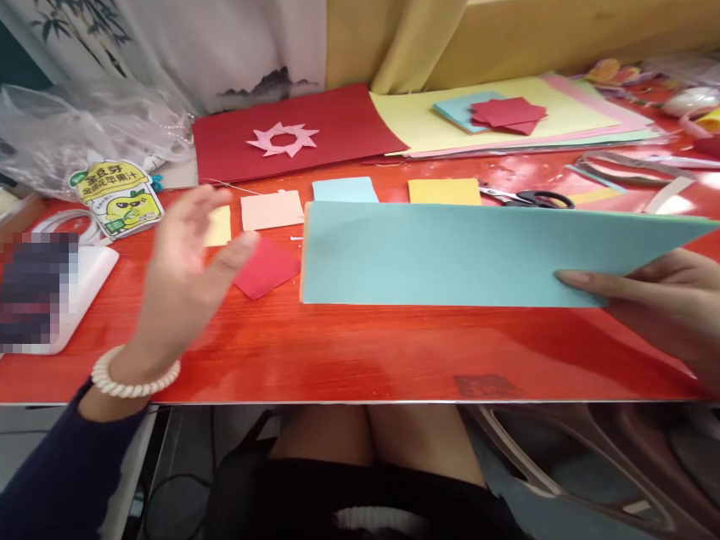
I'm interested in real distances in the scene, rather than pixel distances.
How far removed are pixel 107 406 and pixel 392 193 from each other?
395 mm

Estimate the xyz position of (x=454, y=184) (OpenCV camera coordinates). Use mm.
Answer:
(109, -141, 375)

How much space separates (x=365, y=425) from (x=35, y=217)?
2.093 feet

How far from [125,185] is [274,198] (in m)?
0.210

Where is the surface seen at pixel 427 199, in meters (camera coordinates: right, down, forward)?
(0.075, -0.115, 0.358)

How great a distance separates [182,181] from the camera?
0.346 metres

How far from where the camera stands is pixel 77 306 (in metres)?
0.212

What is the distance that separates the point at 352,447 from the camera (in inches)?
14.14

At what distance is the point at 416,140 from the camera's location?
0.419 meters

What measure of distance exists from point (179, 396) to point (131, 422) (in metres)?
0.044

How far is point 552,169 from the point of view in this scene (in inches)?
15.97

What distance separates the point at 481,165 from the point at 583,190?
0.112m

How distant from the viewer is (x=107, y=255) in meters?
0.245

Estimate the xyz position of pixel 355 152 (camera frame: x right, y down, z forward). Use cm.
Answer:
(-1.0, -22.9, 40.1)

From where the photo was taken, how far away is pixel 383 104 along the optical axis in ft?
1.561

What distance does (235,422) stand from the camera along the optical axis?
833 millimetres

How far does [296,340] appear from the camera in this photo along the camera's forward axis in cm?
24.0
